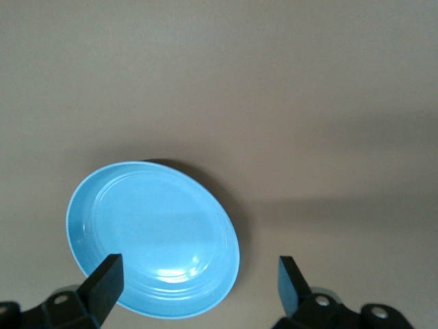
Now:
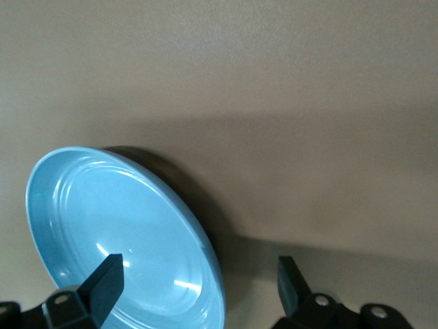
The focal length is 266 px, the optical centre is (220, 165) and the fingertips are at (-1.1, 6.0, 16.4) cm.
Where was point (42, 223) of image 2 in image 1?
[77, 229]
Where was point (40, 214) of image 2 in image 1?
[76, 221]
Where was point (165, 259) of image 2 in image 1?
[185, 241]
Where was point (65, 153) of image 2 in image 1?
[106, 170]
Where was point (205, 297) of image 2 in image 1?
[218, 262]
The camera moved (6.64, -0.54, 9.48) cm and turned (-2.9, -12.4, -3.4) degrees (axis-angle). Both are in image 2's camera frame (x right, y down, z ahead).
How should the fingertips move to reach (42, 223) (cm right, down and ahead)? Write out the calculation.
In image 1: (77, 229)
Lens distortion: small
Corrected for the turn = (77, 229) rotated by (2.9, 12.4, 3.4) degrees = (143, 204)
Disparity in x = 143 - 42 = 101 px
Pixels from centre = 143 - 220 = -77 px
Depth = (focal length · move right - pixels from centre · move ahead) / disparity = (266 · 6.64 - (-77) · 9.48) / 101 = (1766.24 - (-729.96)) / 101 = 2496.2 / 101 = 24.7 cm
Right of the camera ≈ -16.8 cm
Down from the camera ≈ 5.5 cm
Offset = (right, down, depth) - fingertips = (-16.8, 5.5, 24.7) - (-1.1, 6.0, 16.4) = (-15.7, -0.5, 8.3) cm
Between the fingers? no
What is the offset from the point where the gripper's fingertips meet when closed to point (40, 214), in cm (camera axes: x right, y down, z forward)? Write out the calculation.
In image 1: (76, 221)
Lens distortion: small
Corrected for the turn = (76, 221) rotated by (2.9, 12.4, 3.4) degrees = (142, 197)
Disparity in x = 142 - 40 = 102 px
Pixels from centre = 142 - 220 = -78 px
Depth = (focal length · move right - pixels from centre · move ahead) / disparity = (266 · 6.64 - (-78) · 9.48) / 102 = (1766.24 - (-739.44)) / 102 = 2505.68 / 102 = 24.6 cm
Right of the camera ≈ -16.9 cm
Down from the camera ≈ 4.6 cm
Offset = (right, down, depth) - fingertips = (-16.9, 4.6, 24.6) - (-1.1, 6.0, 16.4) = (-15.8, -1.4, 8.2) cm
Between the fingers? no
